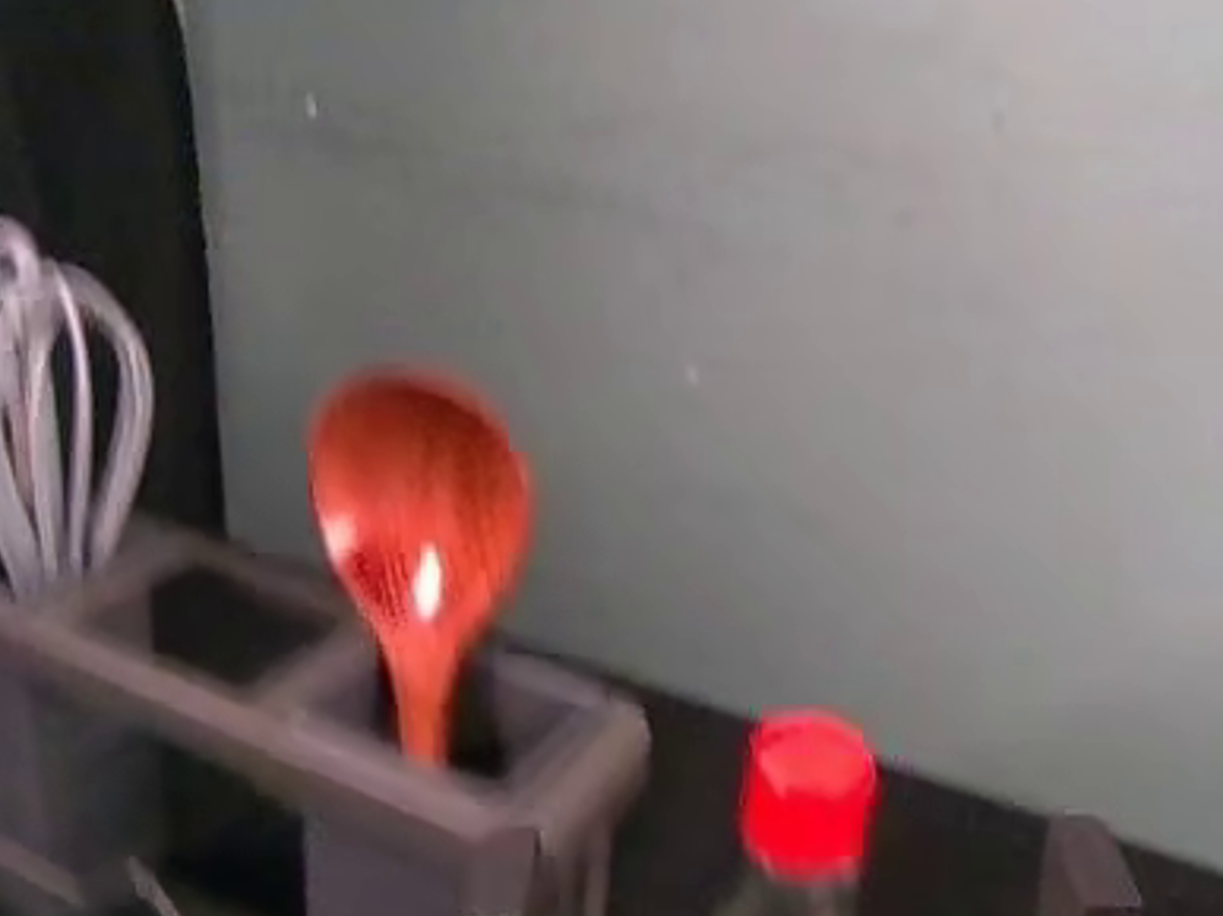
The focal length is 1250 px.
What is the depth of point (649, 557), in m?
0.936
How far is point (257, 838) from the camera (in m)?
0.474
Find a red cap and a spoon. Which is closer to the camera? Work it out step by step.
Red cap: pixel (813, 778), depth ≈ 28.4 cm
Spoon: pixel (418, 478), depth ≈ 32.3 cm
Depths: 28.4 < 32.3
Answer: red cap
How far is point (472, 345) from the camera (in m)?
0.932
